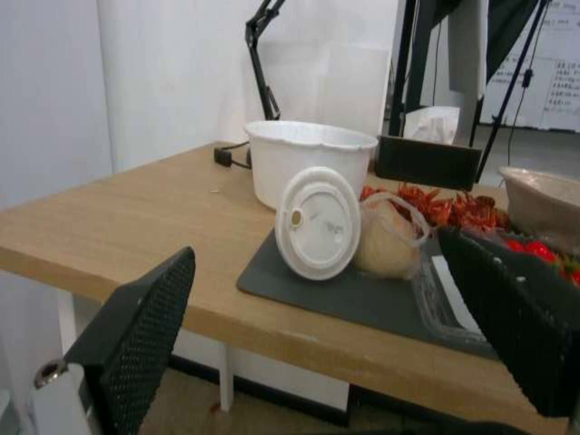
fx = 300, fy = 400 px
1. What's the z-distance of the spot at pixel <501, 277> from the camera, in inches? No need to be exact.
Roughly 3 in
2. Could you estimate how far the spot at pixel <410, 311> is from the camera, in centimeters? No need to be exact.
Roughly 28 cm
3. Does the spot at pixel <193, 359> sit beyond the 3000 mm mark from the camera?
Nope
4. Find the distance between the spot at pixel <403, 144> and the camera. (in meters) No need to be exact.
Roughly 0.68 m
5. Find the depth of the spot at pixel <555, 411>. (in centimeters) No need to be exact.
Roughly 7 cm
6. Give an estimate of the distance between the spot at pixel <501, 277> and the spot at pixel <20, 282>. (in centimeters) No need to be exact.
Roughly 103 cm
